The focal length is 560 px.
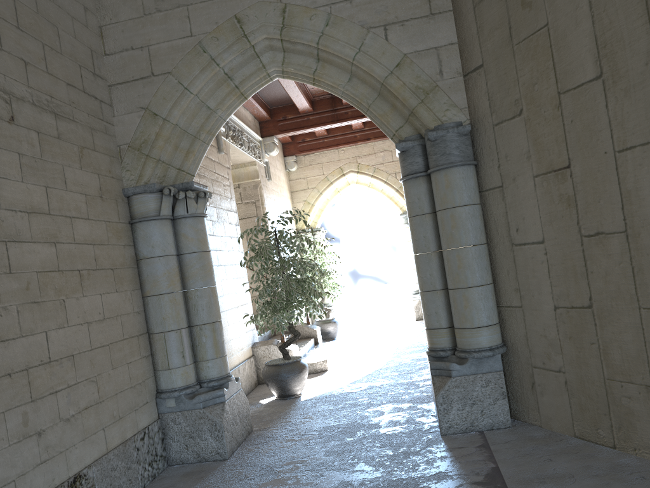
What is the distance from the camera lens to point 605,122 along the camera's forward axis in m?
2.44

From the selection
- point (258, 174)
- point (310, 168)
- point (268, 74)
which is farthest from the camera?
point (310, 168)

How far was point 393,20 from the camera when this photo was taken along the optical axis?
325 centimetres

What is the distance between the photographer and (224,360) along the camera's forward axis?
145 inches

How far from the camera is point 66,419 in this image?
259 centimetres

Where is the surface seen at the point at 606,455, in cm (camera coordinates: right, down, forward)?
(131, 86, 261)

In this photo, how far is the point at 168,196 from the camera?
139 inches

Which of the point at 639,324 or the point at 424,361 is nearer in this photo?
the point at 639,324

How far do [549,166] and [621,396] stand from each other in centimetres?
114

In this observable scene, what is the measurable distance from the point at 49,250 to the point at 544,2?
2.62 metres

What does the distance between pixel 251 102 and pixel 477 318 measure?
15.0 ft

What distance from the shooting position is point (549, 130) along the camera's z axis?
2.75 meters

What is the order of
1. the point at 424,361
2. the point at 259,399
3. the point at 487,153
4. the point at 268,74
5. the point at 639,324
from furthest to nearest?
the point at 424,361 > the point at 259,399 > the point at 268,74 > the point at 487,153 > the point at 639,324

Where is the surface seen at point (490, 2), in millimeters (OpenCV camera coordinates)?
(885, -1427, 2998)

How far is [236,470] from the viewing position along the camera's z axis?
320cm

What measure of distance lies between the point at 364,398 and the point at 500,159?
2.18m

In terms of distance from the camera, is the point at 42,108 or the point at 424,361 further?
the point at 424,361

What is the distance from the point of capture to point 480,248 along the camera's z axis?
3207mm

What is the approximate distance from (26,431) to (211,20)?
2483 mm

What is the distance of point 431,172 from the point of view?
330 centimetres

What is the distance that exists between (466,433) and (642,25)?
2.20m

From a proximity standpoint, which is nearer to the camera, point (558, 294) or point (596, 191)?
point (596, 191)

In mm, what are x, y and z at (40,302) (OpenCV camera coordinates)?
(-1282, 147, 2537)
